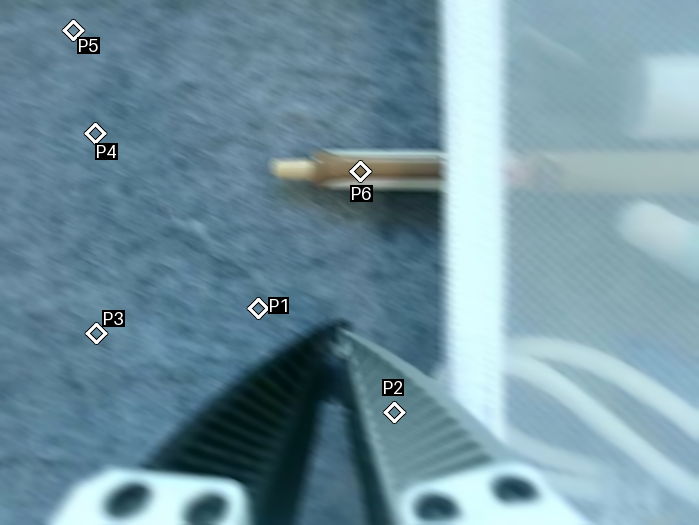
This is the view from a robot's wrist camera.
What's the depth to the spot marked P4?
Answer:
The spot marked P4 sits about 195mm away.
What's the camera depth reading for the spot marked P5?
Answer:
Depth: 201mm.
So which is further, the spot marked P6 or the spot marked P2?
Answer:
The spot marked P6, I'd say.
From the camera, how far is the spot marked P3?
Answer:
It's about 191mm away.
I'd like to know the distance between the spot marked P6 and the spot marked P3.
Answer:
I'd say 119mm.
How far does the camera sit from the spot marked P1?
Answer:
Depth: 186mm.
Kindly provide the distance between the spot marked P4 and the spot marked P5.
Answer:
Straight line: 46mm.
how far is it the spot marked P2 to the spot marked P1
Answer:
It's about 102mm.
